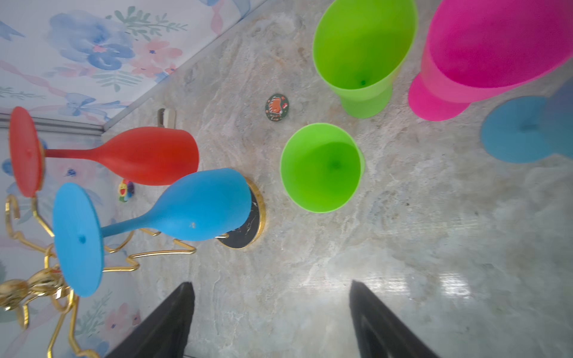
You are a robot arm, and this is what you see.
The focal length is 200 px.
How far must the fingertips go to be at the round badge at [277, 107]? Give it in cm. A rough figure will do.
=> roughly 34 cm
